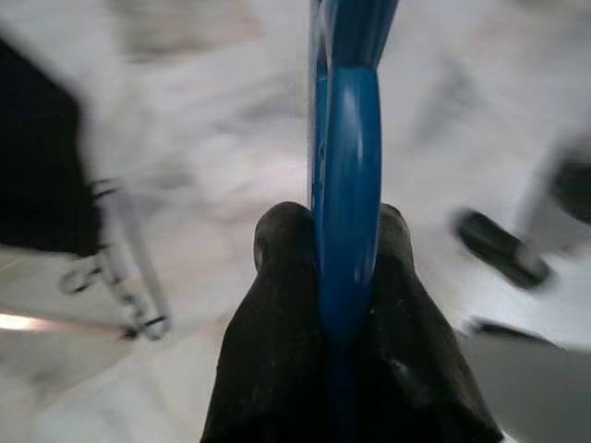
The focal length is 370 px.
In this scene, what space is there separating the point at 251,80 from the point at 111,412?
763mm

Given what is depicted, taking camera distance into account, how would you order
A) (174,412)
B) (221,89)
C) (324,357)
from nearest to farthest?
1. (324,357)
2. (174,412)
3. (221,89)

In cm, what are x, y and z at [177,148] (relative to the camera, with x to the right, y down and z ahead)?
(-26.9, -17.0, 83.1)

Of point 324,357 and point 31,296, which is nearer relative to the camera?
point 324,357

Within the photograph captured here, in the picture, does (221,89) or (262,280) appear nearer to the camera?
(262,280)

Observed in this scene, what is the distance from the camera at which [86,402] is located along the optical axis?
30.48 inches

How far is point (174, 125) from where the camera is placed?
2.752 feet

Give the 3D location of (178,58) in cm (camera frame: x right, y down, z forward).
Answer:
(-27.8, -38.6, 86.1)

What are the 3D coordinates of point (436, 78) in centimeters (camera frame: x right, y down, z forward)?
(30.6, -32.2, 82.1)

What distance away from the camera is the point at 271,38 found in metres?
0.837

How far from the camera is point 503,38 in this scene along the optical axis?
0.839 metres

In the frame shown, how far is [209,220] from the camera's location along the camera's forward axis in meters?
0.799

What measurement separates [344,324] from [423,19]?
96.0 centimetres

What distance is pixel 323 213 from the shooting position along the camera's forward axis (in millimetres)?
61

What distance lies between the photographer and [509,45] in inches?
32.97

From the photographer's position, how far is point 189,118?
0.836 metres

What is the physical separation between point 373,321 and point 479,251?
609mm

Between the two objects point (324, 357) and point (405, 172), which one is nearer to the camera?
point (324, 357)

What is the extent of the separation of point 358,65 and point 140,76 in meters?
0.949

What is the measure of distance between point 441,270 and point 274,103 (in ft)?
1.606

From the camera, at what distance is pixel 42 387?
0.798 meters

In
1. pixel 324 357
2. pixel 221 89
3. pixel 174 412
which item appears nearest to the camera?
pixel 324 357

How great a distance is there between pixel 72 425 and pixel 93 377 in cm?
11.0
